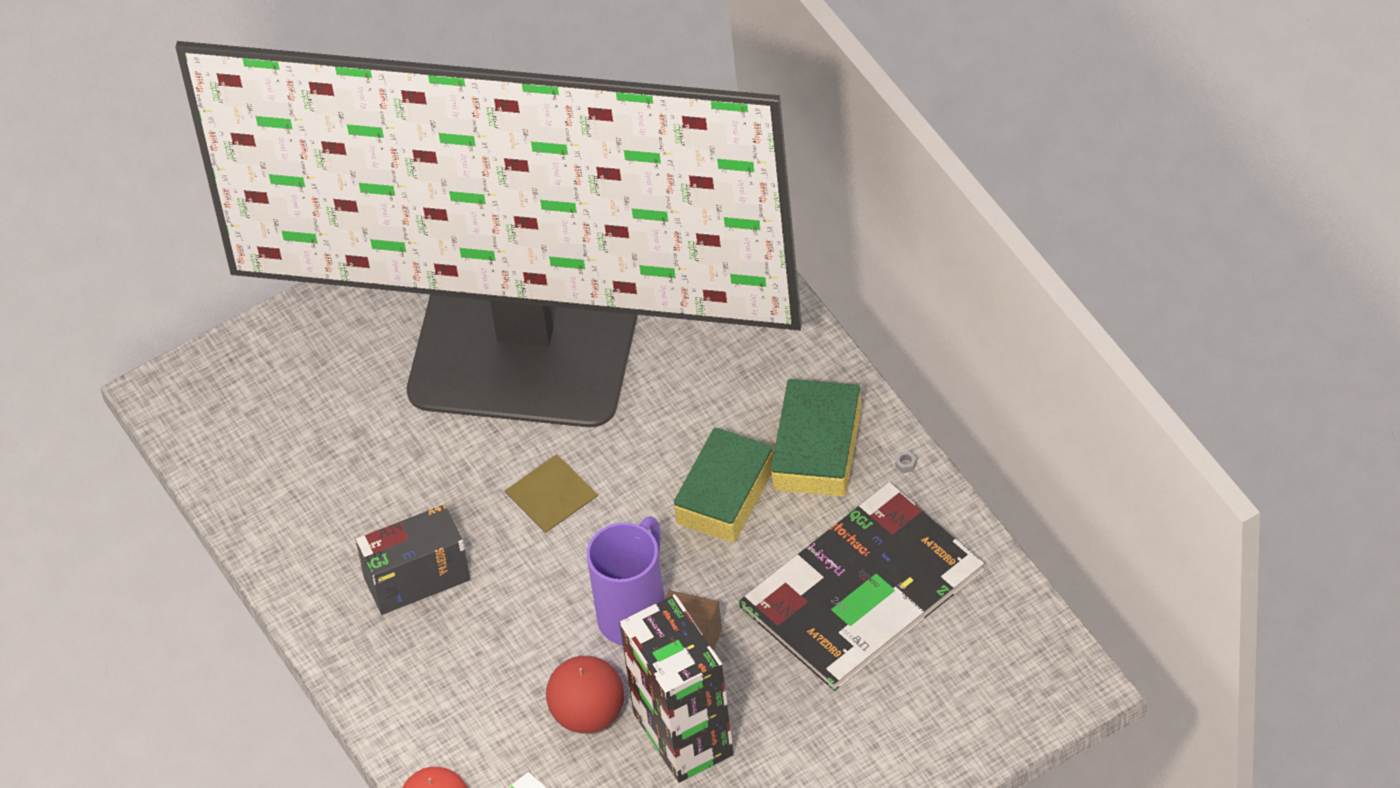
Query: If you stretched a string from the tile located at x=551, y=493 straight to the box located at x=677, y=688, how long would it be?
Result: 0.40 metres.
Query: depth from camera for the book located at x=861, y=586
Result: 5.10 metres.
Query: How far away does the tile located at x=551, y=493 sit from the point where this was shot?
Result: 5.20 metres.
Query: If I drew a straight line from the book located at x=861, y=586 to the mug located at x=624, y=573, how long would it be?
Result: 0.24 metres.
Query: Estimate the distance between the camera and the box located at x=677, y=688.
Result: 4.87 metres.
